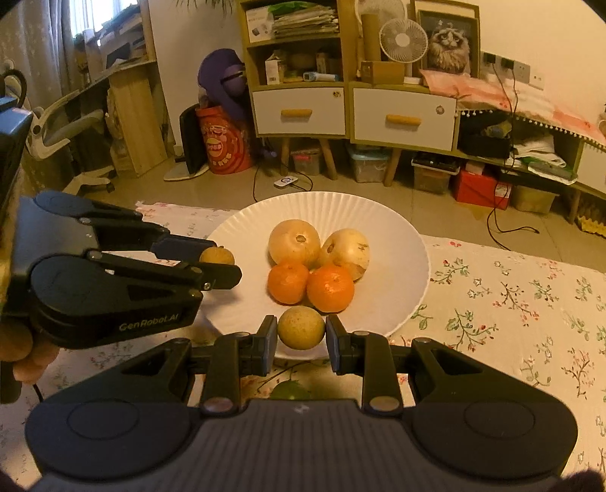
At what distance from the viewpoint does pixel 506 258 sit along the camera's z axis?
0.27 meters

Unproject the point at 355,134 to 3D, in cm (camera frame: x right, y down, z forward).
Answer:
(19.8, -44.7, 94.3)

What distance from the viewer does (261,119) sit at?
102.1 centimetres

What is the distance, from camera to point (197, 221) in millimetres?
374

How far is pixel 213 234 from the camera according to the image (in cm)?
27.8

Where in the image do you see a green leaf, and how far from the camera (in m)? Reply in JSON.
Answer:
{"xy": [290, 391], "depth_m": 0.173}

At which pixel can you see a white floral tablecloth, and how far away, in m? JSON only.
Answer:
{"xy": [511, 299], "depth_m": 0.223}

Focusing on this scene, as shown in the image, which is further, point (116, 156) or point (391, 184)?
point (116, 156)

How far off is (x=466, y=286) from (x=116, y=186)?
186.6cm

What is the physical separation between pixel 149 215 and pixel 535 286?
54.0 centimetres

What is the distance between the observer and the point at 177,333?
23.7 cm

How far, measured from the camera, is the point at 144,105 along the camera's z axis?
1.35 metres

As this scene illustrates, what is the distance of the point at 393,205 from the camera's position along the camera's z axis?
959 mm

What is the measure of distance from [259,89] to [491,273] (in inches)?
39.97

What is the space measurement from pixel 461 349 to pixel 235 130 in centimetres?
125.0

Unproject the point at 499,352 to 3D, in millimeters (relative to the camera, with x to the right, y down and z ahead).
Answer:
(166, 80, 183)

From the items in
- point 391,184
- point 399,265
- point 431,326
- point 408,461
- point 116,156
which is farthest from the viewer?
point 116,156

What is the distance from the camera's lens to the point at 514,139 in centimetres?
72.4

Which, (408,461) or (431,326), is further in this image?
(431,326)
